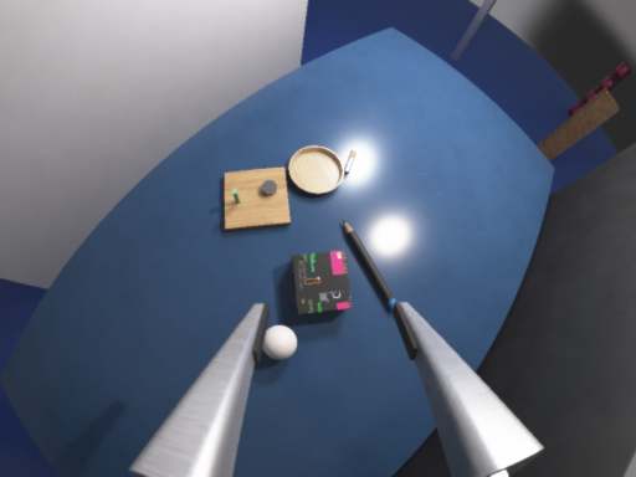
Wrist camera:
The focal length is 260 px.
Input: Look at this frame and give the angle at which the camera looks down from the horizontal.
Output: 72°
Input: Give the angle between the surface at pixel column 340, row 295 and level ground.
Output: 0°
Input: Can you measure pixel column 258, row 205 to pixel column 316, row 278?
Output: 5.1 inches
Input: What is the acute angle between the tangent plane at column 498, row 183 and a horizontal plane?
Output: 0°
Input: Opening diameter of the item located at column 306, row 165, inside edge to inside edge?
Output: 3.1 inches
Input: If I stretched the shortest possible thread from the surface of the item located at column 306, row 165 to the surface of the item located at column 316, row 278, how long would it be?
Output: 3.6 inches
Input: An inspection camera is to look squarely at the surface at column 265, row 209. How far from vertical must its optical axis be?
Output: 0°
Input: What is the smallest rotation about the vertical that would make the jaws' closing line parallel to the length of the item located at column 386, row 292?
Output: 60°
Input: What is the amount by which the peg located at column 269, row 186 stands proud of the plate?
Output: 0.3 inches
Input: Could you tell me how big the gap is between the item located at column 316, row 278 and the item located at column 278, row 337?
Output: 0.8 inches
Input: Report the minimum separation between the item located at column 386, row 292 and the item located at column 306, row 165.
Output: 1.8 inches
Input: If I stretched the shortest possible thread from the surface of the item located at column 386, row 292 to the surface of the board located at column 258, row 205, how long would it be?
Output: 2.9 inches
